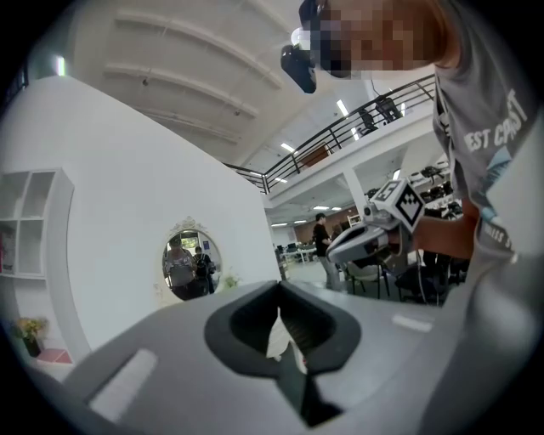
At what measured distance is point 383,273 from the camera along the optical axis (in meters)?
1.566

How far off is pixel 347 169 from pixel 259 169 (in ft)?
15.736

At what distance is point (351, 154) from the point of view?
2.374 m

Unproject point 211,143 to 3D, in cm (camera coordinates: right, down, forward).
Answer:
(-261.7, -313.9, 460.5)

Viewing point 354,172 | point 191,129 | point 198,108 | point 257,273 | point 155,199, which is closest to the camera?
point 155,199

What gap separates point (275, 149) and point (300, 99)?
2317mm

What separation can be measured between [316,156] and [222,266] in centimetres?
328.7

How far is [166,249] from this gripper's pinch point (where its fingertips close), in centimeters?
102.6

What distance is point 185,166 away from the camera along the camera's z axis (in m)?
1.031

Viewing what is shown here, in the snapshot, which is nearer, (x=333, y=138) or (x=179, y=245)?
(x=179, y=245)

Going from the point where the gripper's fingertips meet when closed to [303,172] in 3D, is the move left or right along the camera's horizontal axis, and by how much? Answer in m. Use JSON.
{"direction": "right", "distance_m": 0.757}

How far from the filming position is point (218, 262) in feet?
3.350

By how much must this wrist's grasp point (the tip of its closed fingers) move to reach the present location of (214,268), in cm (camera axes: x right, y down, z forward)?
(-50.8, 36.8, 87.7)

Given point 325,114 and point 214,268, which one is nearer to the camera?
point 214,268

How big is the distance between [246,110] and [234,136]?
131.9 cm

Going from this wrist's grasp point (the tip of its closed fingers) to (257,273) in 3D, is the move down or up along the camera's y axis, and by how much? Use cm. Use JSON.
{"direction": "down", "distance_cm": 52.7}

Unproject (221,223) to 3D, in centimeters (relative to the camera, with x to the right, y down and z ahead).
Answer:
(-48.6, 4.5, 113.8)

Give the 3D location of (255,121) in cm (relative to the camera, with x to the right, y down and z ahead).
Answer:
(-70.5, -370.3, 417.8)

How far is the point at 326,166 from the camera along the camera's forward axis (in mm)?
2774

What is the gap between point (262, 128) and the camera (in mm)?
4385

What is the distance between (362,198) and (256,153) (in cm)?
451.7

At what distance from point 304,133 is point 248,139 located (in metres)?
2.355

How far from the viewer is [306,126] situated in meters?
4.278

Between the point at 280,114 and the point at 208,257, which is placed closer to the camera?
the point at 208,257

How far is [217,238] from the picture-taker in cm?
105.9

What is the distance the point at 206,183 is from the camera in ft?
3.764

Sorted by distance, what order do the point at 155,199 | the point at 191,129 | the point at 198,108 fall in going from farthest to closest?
the point at 191,129 > the point at 198,108 > the point at 155,199
